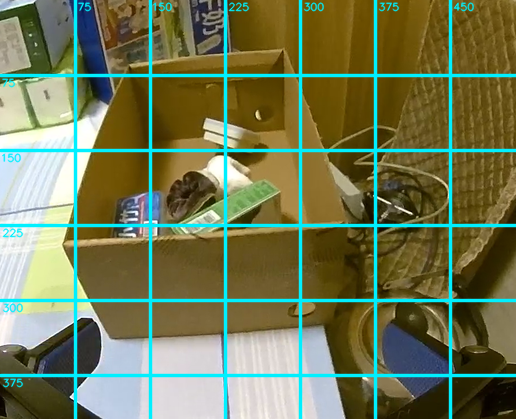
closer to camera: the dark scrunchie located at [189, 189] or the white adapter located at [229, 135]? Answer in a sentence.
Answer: Weighing the dark scrunchie located at [189, 189] against the white adapter located at [229, 135] for camera distance, the nearer is the dark scrunchie.
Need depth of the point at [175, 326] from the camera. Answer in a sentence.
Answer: The distance between the lens and the point at [175, 326] is 15 in.
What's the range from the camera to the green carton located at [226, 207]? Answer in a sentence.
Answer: The estimated depth of the green carton located at [226, 207] from the camera is 17 in.
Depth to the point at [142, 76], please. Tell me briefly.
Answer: The depth at the point at [142, 76] is 22 in.
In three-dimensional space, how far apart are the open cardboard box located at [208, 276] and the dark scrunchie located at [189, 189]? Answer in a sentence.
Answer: The open cardboard box located at [208, 276] and the dark scrunchie located at [189, 189] are 6 in apart.
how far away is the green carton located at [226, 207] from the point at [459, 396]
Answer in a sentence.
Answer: Measured in 3D, the distance from the point at [459, 396] to the green carton located at [226, 207] is 15 in.
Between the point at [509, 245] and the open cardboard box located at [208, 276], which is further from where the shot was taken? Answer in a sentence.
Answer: Of the two, the open cardboard box located at [208, 276] and the point at [509, 245], the farther is the point at [509, 245].
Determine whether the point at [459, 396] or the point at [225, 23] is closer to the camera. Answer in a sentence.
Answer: Between the point at [459, 396] and the point at [225, 23], the one more in the foreground is the point at [459, 396].
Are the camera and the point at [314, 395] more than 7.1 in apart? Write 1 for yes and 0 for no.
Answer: 1
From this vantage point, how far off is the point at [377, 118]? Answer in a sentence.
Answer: Along the camera's viewing axis, the point at [377, 118] is 43 in out.
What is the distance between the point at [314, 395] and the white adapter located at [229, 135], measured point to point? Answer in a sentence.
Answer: The segment joining the point at [314, 395] and the white adapter located at [229, 135] has a length of 13 in.
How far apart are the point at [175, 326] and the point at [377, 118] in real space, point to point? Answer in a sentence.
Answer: The point at [175, 326] and the point at [377, 118] are 35 in apart.
